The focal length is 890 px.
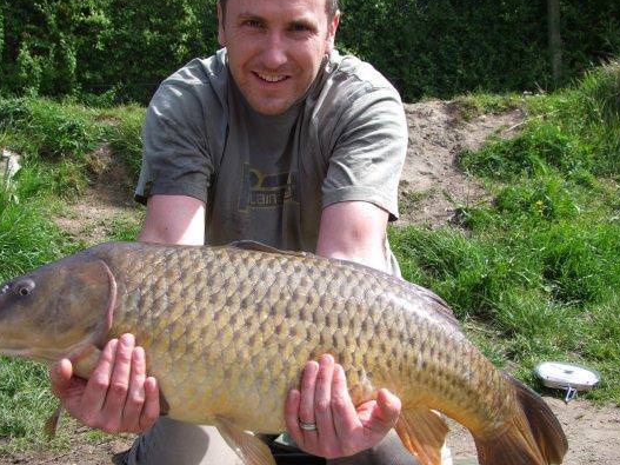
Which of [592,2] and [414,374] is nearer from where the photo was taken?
[414,374]

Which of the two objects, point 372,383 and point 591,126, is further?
point 591,126

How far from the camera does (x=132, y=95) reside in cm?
835

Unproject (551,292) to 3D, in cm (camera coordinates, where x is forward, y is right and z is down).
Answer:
(415, 111, 28)

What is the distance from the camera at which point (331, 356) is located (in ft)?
5.58

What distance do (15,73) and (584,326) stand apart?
18.5 feet

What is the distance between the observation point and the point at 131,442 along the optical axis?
2975 millimetres

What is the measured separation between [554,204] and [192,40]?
4605mm

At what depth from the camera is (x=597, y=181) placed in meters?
5.36

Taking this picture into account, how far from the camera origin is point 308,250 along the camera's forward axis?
94.1 inches

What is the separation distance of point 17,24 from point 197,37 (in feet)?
5.30

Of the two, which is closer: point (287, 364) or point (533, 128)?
point (287, 364)

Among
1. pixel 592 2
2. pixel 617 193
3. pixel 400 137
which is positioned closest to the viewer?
pixel 400 137

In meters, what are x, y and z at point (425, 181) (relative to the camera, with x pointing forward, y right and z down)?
(5.29, 0.68, -0.30)

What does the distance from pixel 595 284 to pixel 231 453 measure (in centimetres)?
247

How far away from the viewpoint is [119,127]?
5366mm

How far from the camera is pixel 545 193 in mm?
4999

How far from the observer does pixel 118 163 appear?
5192 millimetres

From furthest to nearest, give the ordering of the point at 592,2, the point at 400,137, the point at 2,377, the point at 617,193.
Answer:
the point at 592,2, the point at 617,193, the point at 2,377, the point at 400,137

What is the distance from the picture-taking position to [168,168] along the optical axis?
219cm

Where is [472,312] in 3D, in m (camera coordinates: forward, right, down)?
(4.04, 0.73, 0.36)

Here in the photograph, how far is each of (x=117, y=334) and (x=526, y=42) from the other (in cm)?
846

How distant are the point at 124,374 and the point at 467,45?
826 centimetres
